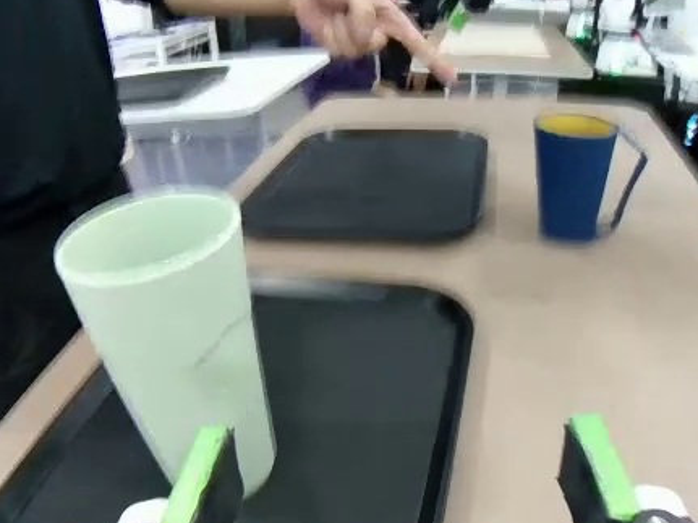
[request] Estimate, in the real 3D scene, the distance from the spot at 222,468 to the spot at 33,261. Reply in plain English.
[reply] The spot at 33,261 lies at a distance from the spot at 222,468 of about 471 mm.
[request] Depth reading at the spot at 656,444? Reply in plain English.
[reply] The z-distance from the camera to the spot at 656,444 is 313 mm.
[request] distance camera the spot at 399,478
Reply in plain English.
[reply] Seen from the camera, the spot at 399,478 lies at a depth of 316 mm.
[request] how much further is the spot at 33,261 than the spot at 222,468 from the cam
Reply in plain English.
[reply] The camera's distance to the spot at 33,261 is greater than its distance to the spot at 222,468 by 381 mm.
